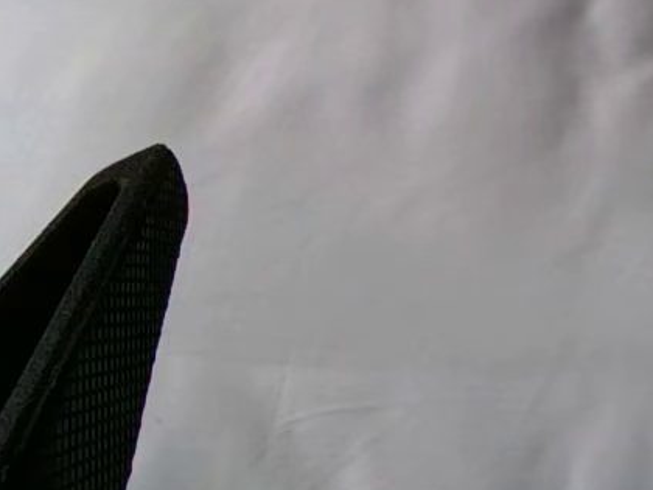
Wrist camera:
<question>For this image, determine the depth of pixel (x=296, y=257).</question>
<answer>30.9 cm.</answer>
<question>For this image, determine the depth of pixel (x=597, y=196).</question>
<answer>32.3 cm.</answer>
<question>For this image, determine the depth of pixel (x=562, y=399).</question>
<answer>29.1 cm.</answer>
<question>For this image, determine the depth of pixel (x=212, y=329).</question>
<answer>29.6 cm.</answer>
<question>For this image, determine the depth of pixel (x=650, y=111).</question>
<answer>34.5 cm.</answer>
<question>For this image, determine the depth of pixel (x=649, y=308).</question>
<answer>29.8 cm.</answer>
